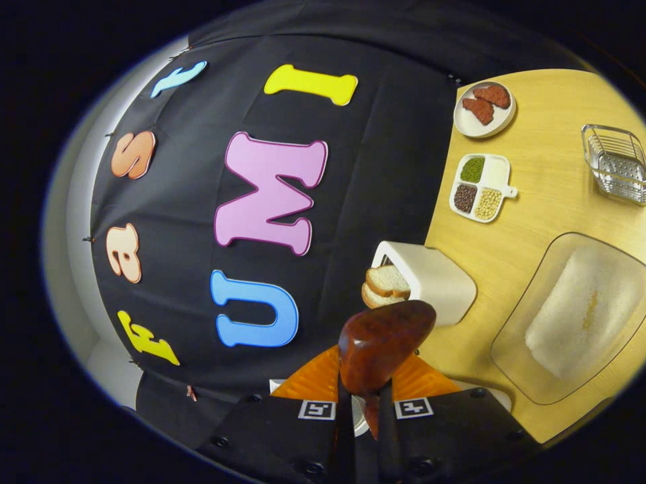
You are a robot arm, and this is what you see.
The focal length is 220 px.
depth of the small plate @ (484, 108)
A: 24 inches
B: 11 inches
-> B
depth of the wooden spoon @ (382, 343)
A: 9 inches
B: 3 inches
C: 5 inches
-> B
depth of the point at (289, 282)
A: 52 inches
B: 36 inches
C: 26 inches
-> C
